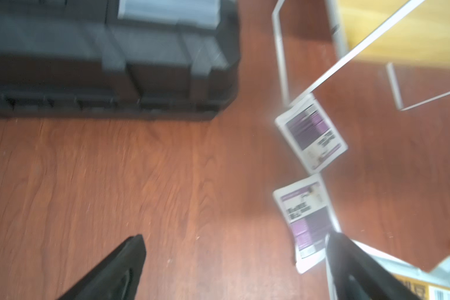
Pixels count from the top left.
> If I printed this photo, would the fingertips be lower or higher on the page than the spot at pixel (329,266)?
In the photo, the fingertips appear higher than the spot at pixel (329,266).
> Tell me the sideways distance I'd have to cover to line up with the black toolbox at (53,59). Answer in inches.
The left/right gap between the gripper fingers and the black toolbox measures 5.6 inches left.
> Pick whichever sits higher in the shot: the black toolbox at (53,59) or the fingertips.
In the shot, the black toolbox at (53,59) appears higher than the fingertips.
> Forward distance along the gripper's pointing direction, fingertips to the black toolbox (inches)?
Moving straight along its axis, the tool tip reaches the level of the black toolbox after 3.8 inches.
